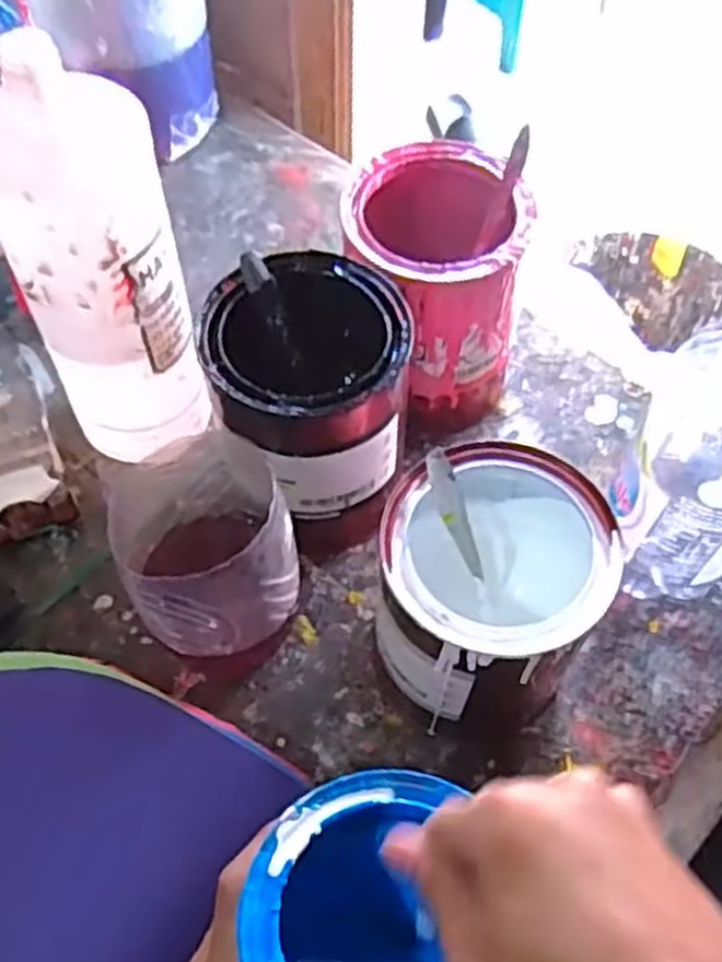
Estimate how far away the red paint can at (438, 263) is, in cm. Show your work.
Opposite edges: (438, 140), (438, 435)
Real size ≈ 18.4 cm
Apparent size = 435 − 140 = 295 px
Focal length ≈ 880 px
Distance from the camera = focal length × real size ÷ apparent size = 880 × 18.4 ÷ 295 = 54.9 cm
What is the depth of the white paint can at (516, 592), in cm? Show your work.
Opposite edges: (498, 439), (498, 731)
Real size ≈ 15.3 cm
Apparent size = 731 − 439 = 292 px
Distance from the camera = focal length × real size ÷ apparent size = 880 × 15.3 ÷ 292 = 46.1 cm
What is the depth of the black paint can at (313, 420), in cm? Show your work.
Opposite edges: (315, 249), (315, 558)
Real size ≈ 17.7 cm
Apparent size = 558 − 249 = 309 px
Distance from the camera = focal length × real size ÷ apparent size = 880 × 17.7 ÷ 309 = 50.4 cm
